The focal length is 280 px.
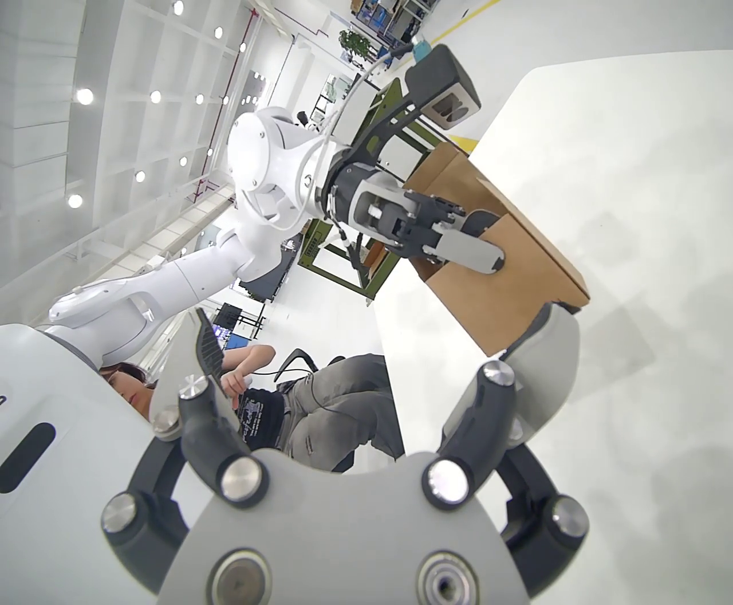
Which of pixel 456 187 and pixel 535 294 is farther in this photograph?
pixel 456 187

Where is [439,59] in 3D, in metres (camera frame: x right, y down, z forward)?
(0.054, -0.149, 0.174)

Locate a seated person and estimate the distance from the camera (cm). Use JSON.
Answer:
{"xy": [319, 400], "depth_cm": 95.6}

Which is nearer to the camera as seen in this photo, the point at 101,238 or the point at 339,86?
the point at 101,238

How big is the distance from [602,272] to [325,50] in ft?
20.845

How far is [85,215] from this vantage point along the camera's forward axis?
12.733 feet

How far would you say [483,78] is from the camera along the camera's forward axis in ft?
5.601

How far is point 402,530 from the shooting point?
5.1 cm

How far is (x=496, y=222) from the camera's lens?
18.6cm

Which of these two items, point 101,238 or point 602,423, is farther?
point 101,238

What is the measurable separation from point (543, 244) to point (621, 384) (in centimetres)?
15.1

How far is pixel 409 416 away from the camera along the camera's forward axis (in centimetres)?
44.5

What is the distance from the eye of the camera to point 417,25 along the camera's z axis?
3.532m

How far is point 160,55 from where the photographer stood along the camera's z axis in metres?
3.785

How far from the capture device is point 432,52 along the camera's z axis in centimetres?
17.6

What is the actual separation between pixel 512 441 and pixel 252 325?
18.352 ft

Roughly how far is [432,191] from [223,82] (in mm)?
6922

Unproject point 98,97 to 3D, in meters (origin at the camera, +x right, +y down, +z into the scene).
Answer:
(-3.395, -2.452, 3.273)

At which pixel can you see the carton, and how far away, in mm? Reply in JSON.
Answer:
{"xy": [504, 270], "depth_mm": 189}
